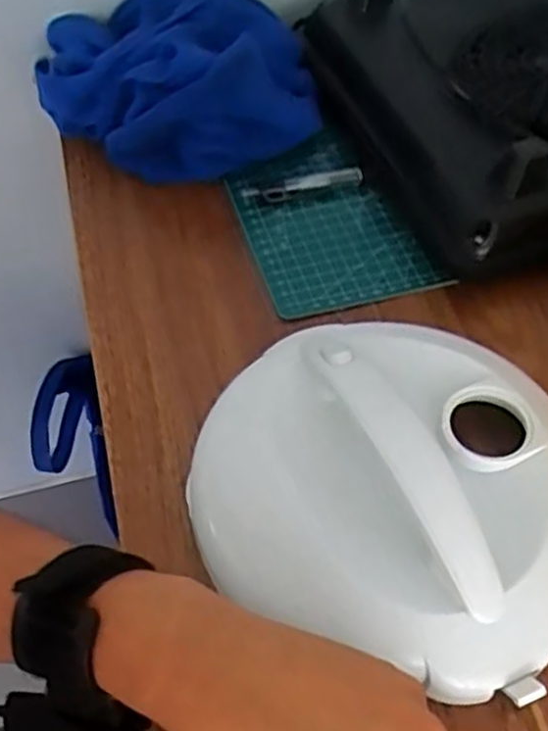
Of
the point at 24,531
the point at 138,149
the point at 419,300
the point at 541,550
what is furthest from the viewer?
the point at 138,149

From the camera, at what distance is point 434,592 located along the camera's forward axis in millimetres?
339

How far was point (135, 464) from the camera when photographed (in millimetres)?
413

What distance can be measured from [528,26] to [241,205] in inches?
8.55

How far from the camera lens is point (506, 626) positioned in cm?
33.5

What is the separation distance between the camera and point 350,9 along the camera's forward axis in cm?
59.7

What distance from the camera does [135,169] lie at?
21.94 inches

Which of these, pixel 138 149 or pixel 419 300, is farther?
pixel 138 149

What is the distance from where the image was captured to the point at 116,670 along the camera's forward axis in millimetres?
250

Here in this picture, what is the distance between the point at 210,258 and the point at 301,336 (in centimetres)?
9.9

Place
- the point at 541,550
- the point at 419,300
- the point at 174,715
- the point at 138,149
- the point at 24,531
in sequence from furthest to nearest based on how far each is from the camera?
the point at 138,149 → the point at 419,300 → the point at 541,550 → the point at 24,531 → the point at 174,715

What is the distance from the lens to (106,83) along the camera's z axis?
554mm

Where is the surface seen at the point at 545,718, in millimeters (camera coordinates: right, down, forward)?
(125, 162, 336)

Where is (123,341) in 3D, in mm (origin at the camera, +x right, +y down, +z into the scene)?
(-94, -14, 472)

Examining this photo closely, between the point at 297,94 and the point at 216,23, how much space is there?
0.237ft

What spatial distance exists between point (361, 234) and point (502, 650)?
28.8 centimetres

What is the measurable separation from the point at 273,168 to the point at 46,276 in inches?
16.40

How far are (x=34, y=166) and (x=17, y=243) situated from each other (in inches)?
4.76

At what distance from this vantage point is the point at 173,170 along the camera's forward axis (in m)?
0.559

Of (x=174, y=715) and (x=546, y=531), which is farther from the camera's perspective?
(x=546, y=531)

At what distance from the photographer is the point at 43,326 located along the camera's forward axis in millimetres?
950

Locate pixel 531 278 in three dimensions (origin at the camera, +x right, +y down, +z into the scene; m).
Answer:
(0.161, -0.052, 0.500)

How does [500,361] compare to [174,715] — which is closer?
[174,715]
